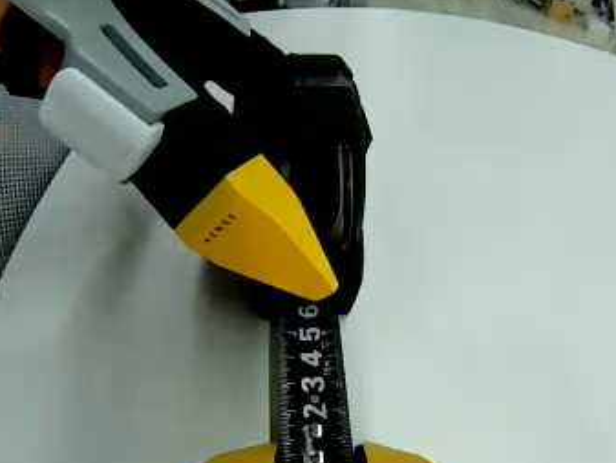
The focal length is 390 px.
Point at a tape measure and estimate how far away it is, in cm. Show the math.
Position in the image: (309, 414)
Opposite edges: (273, 392), (345, 387)
Size in pixels = √((345 − 273)² + (392 − 387)²) = 72 px
Physical size ≈ 2.3 cm
Distance = focal length × physical size / size in pixels = 390 × 2.3 / 72 = 12.5 cm
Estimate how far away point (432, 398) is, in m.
0.138
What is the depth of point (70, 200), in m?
0.211
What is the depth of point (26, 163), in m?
0.217
